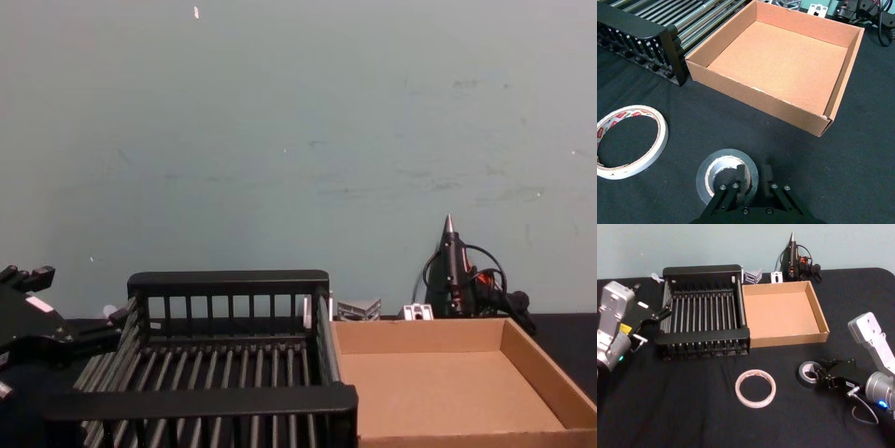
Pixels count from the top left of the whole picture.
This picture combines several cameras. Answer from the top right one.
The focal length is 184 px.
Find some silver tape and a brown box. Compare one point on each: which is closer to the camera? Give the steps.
Silver tape: at (705, 173), depth ≈ 19.0 cm
Brown box: at (758, 100), depth ≈ 23.2 cm
Depths: 19.0 < 23.2
Closer to the camera: silver tape
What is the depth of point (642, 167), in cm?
19.9
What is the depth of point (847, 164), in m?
0.205
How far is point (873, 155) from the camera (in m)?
0.211
